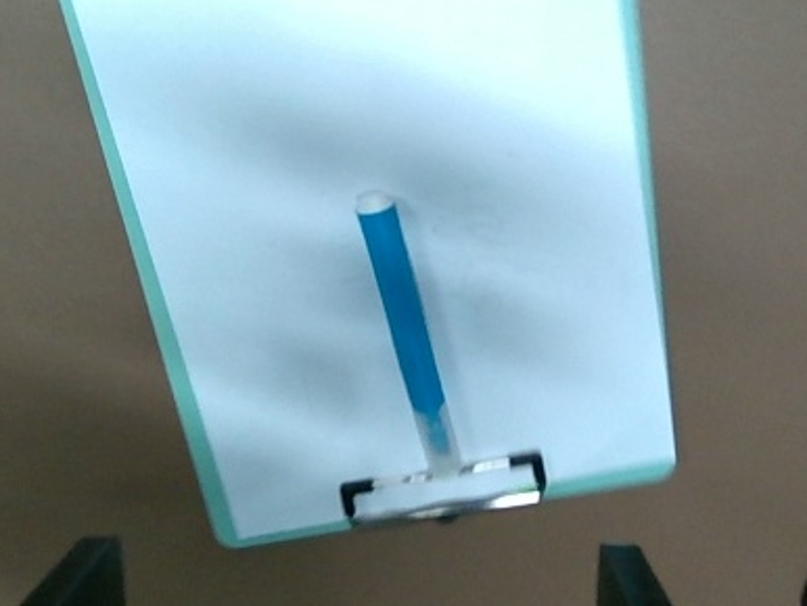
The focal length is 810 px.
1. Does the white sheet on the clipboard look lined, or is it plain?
The sheet looks plain, with no lines on it.
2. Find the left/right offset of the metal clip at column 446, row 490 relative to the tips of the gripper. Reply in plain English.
For the metal clip at column 446, row 490: 25 millimeters to the right.
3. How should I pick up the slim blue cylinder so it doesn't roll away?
Grip it gently around the middle, across its long sides, and lift it straight up.
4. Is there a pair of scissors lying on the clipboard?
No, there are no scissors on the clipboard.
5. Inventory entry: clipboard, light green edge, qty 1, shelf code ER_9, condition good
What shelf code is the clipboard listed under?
Shelf code ER_9
